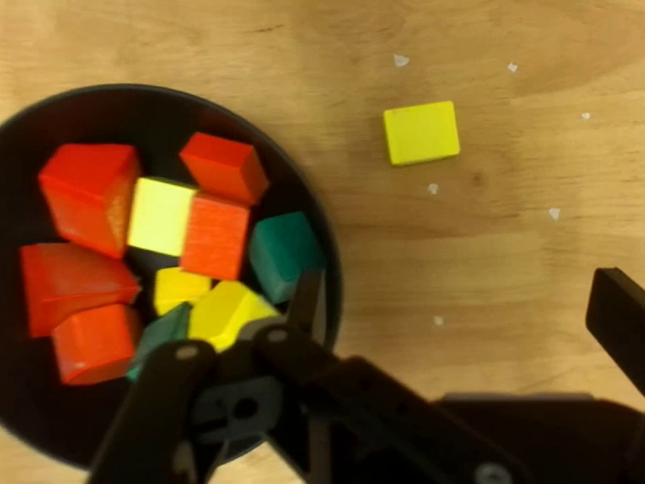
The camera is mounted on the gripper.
The block at (x=216, y=236) is approximately 0.027 m in width.
Relative to the camera, the block at (x=216, y=236) sits at a depth of 0.231 m.
